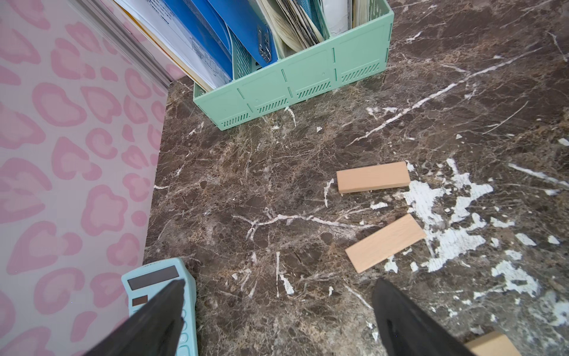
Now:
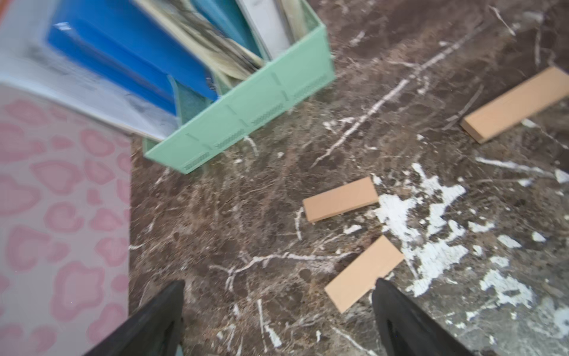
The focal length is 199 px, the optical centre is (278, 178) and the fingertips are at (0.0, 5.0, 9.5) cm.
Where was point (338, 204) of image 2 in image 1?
[371, 180]
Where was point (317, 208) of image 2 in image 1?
[349, 181]
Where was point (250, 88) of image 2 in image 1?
[308, 58]
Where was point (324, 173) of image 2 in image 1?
[360, 153]
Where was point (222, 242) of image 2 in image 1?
[249, 196]
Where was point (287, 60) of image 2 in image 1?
[350, 39]
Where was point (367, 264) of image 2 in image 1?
[387, 238]
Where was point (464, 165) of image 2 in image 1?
[496, 168]
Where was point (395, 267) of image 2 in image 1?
[413, 244]
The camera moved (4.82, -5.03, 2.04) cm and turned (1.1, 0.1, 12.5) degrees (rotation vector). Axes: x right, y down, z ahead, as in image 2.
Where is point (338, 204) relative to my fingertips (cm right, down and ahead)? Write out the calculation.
Match in image 1: (371, 180)
Lens distortion: small
Without the rotation = (371, 180) rotated by (-1.1, -0.1, -12.5) degrees = (369, 164)
Shift in y = 164 − 204 = -40 px
Pixels from centre = 164 − 178 = -14 px
Depth = (focal length × move down − pixels from centre × move ahead) / shift = (199 × (-5.03) − (-14) × 2.04) / (-40) = (-1000.97 − (-28.56)) / (-40) = -972.41 / (-40) = 24.3 cm
Right of the camera ≈ 7.3 cm
Down from the camera ≈ 3.0 cm
Offset = (right, down, depth) − fingertips = (7.3, 3.0, 24.3) − (0.0, 5.0, 9.5) = (7.3, -2.0, 14.8) cm
Between the fingers? no
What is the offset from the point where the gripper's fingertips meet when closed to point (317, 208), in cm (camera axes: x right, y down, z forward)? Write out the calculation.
Match in image 1: (349, 181)
Lens distortion: small
Without the rotation = (349, 181) rotated by (-1.1, -0.1, -12.5) degrees = (348, 169)
Shift in y = 169 − 208 = -39 px
Pixels from centre = 169 − 178 = -9 px
Depth = (focal length × move down − pixels from centre × move ahead) / shift = (199 × (-5.03) − (-9) × 2.04) / (-39) = (-1000.97 − (-18.36)) / (-39) = -982.61 / (-39) = 25.2 cm
Right of the camera ≈ 4.9 cm
Down from the camera ≈ 3.6 cm
Offset = (right, down, depth) − fingertips = (4.9, 3.6, 25.2) − (0.0, 5.0, 9.5) = (4.9, -1.4, 15.7) cm
Between the fingers? no
